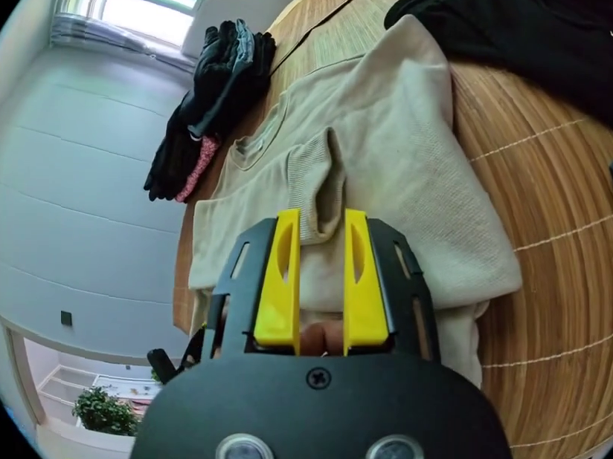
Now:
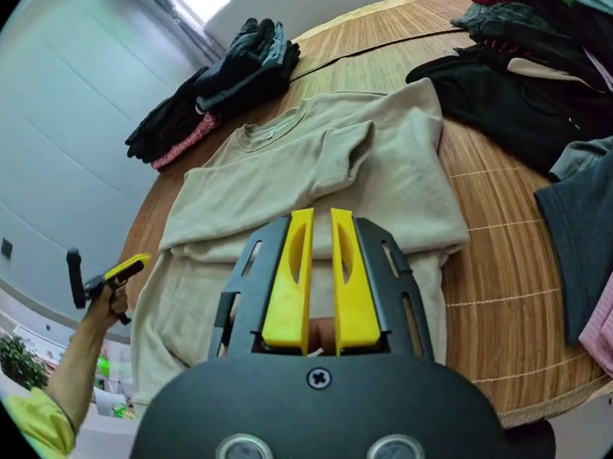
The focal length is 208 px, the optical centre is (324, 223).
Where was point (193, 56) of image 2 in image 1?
[184, 81]
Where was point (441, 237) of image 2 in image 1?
[473, 290]
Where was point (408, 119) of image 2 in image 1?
[399, 80]
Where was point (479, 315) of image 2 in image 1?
[527, 379]
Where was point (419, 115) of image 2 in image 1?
[413, 70]
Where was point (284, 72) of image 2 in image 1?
[260, 68]
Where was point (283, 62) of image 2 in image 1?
[253, 59]
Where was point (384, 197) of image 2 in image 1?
[386, 216]
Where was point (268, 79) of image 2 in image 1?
[244, 82]
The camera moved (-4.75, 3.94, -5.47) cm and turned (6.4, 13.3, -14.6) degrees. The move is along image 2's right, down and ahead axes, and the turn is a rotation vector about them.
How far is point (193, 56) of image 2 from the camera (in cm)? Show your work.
In image 1: (184, 81)
Lens distortion: too large to triangulate
Depth by eye ~ 128.1 cm
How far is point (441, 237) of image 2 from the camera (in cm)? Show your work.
In image 1: (473, 290)
Lens distortion: too large to triangulate
Depth by eye ~ 13.3 cm
